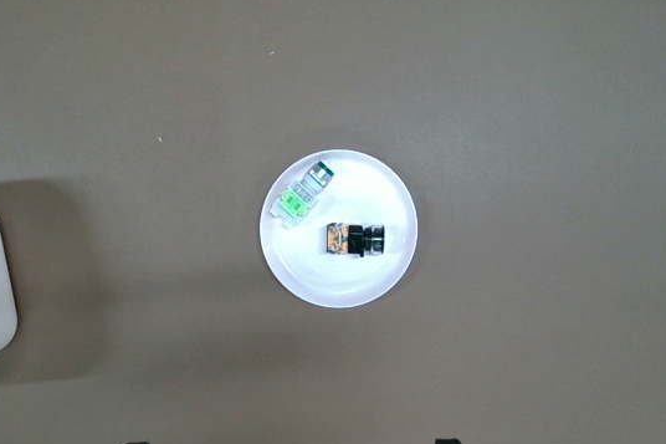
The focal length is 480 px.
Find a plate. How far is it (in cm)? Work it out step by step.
Position in the image: (367, 194)
Endpoints: (338, 149), (338, 307)
Size in pixels = 307 − 149 = 158 px
Actual size ≈ 18.6 cm
Depth = focal length × actual size / size in pixels = 480 × 18.6 / 158 = 56.5 cm
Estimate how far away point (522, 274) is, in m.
0.57
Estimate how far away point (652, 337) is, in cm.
57.7
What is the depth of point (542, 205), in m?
0.56
